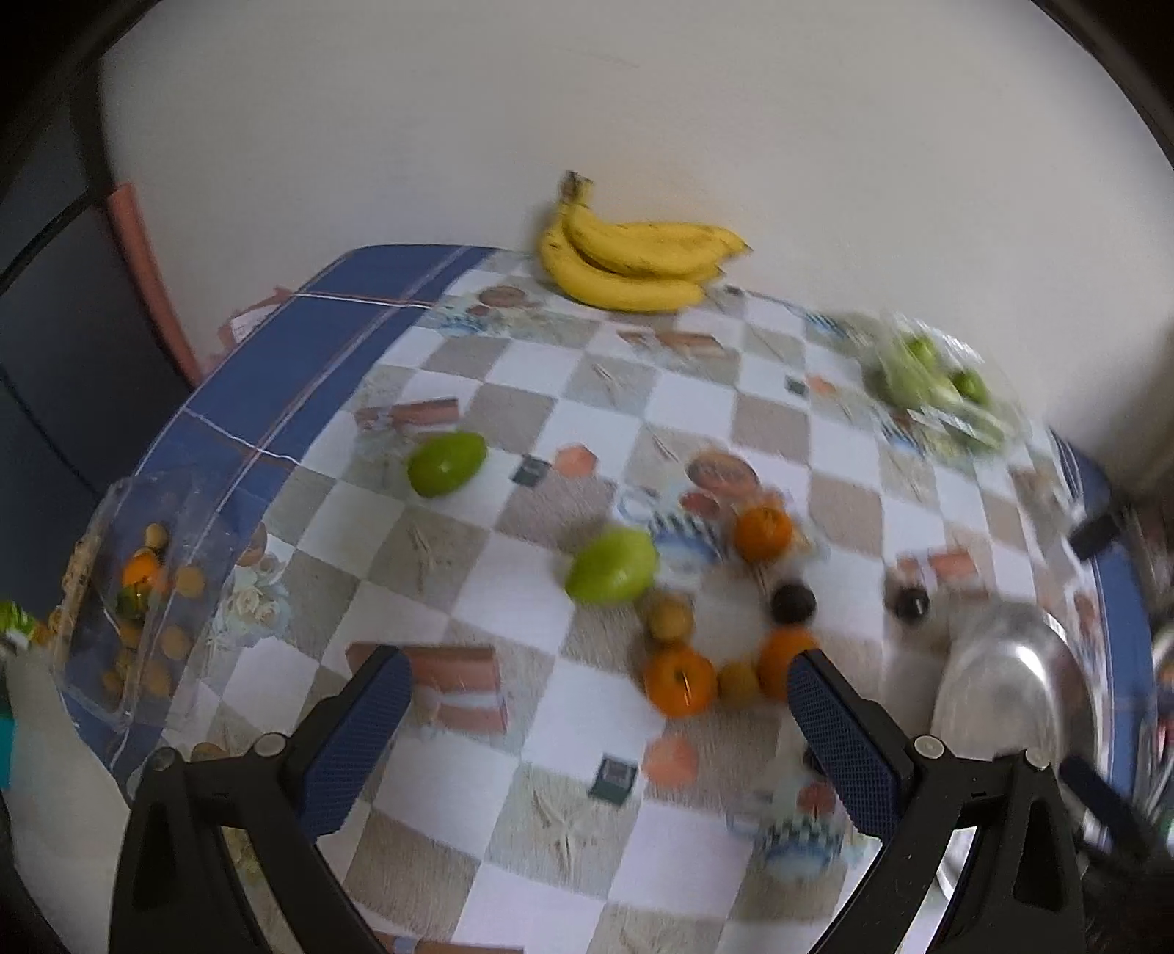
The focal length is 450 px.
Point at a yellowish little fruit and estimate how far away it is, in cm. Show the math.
Position in the image: (670, 617)
Opposite edges: (647, 618), (693, 618)
Size in the image = 693 − 647 = 46 px
True size ≈ 2.5 cm
Depth = focal length × true size / size in the image = 450 × 2.5 / 46 = 24.5 cm
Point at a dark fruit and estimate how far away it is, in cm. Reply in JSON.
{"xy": [792, 604], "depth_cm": 23.9}
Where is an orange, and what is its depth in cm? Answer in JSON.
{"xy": [789, 641], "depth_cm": 21.7}
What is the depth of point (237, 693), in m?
0.210
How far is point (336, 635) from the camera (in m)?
0.239
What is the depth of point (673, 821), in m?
0.192
